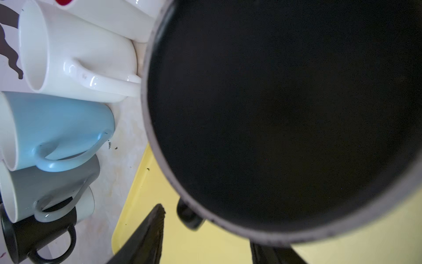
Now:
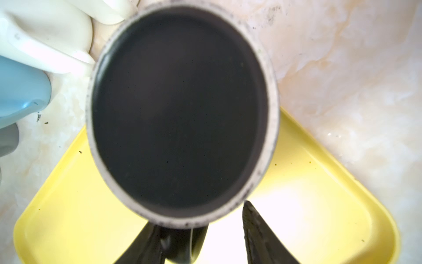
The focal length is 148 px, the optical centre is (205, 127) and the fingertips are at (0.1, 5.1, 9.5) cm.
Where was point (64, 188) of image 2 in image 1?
[142, 204]
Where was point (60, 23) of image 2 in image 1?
[111, 54]
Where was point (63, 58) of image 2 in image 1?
[120, 84]
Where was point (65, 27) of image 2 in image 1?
[115, 56]
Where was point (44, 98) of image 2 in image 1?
[110, 127]
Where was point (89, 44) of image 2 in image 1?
[135, 66]
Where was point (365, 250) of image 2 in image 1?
out of view
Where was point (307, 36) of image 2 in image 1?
out of view
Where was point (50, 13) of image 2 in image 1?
[102, 47]
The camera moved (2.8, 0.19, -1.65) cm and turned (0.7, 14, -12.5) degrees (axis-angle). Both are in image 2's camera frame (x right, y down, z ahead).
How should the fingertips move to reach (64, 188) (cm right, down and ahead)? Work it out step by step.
Match in image 1: (142, 204)
Lens distortion: small
Corrected for the turn = (142, 204) rotated by (-0.7, -14, 12.5) degrees = (73, 197)
Parallax in x = 73 - 64 = 9 px, too small to triangulate
Depth ~ 20.8 cm
Right of the camera ~ -19.8 cm
Down from the camera ~ 8.1 cm
Offset = (right, down, depth) - fingertips = (-19.8, 8.1, 20.8) - (0.1, 5.1, 9.5) = (-19.9, 3.0, 11.3) cm
Between the fingers? no
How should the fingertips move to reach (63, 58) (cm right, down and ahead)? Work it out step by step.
Match in image 1: (120, 84)
Lens distortion: small
Corrected for the turn = (120, 84) rotated by (-0.7, -14, 12.5) degrees = (78, 53)
Parallax in x = 78 - 63 = 15 px
Pixels from centre = 78 - 205 = -127 px
Depth = (focal length * move right - pixels from centre * move ahead) / parallax = (148 * 2.8 - (-127) * (-1.65)) / 15 = (414.4 - 209.55) / 15 = 204.85 / 15 = 13.7 cm
Right of the camera ~ -13.2 cm
Down from the camera ~ -5.9 cm
Offset = (right, down, depth) - fingertips = (-13.2, -5.9, 13.7) - (0.1, 5.1, 9.5) = (-13.3, -11.0, 4.2) cm
Between the fingers? no
